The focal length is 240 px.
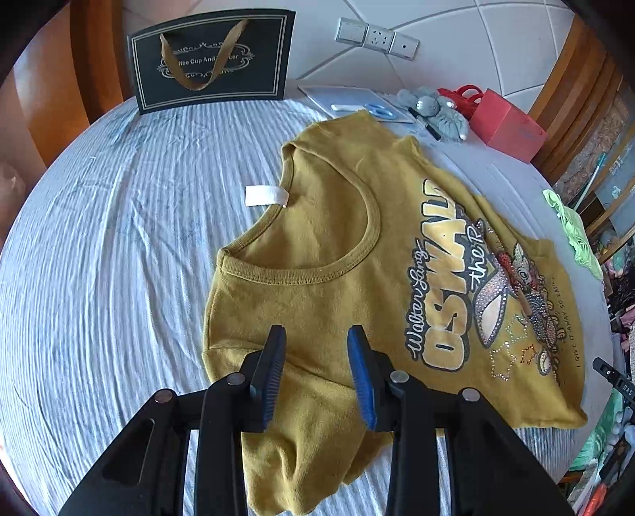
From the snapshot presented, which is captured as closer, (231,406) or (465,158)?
(231,406)

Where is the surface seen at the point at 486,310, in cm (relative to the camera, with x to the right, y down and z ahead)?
(18.1, 4.3, 21.0)

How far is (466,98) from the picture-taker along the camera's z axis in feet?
1.82

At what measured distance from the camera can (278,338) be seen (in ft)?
0.34

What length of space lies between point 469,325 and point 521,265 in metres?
0.17

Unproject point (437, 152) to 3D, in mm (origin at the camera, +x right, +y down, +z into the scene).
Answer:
(221, -212, 362)

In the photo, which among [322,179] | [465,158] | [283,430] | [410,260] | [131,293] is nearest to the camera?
[283,430]

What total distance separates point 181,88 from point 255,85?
13.2 centimetres

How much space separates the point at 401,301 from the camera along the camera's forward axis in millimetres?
205

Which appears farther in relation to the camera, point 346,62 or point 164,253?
point 346,62

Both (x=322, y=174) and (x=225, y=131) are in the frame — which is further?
(x=225, y=131)

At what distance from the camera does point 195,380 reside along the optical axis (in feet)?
0.49

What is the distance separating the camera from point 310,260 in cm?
20.6

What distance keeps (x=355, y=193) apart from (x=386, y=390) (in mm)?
221

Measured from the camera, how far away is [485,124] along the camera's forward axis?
1.494 feet

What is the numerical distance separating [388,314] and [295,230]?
11.0 cm

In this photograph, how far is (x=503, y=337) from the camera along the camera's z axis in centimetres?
19.5

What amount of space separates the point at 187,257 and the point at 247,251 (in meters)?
0.06

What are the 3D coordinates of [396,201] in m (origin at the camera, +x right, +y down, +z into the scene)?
(0.094, -0.079, 0.263)

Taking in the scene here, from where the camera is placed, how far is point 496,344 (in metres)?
0.20

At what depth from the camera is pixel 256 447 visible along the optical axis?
13.3cm

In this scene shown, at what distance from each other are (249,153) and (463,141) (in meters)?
0.48

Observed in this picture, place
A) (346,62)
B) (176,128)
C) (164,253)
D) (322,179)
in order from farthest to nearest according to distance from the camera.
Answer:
1. (346,62)
2. (176,128)
3. (322,179)
4. (164,253)
